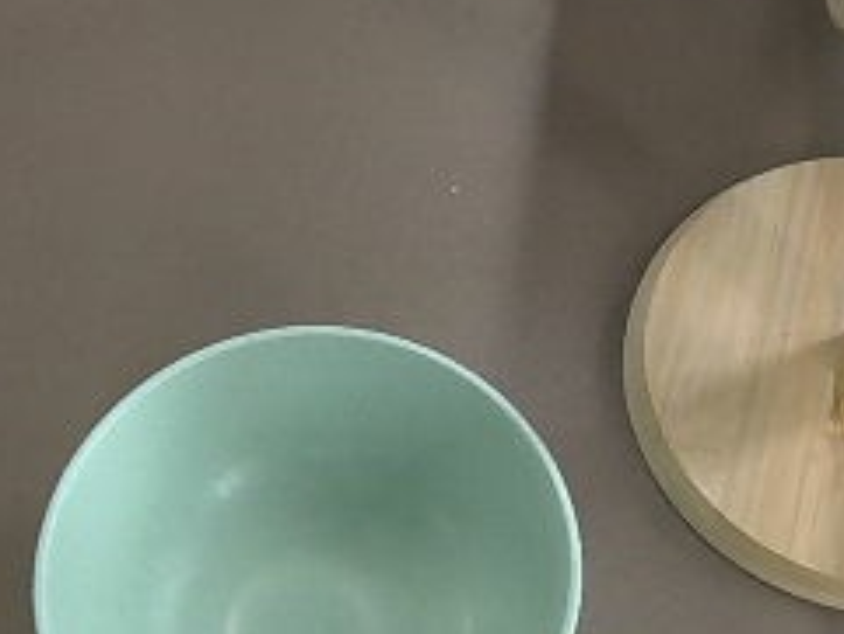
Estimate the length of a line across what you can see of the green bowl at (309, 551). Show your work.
Real span ~ 13.3 cm
Edges: (36, 583), (579, 583)
Span in the image = 579 - 36 = 543 px
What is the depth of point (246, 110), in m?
0.521
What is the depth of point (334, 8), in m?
0.540
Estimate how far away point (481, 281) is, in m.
0.502
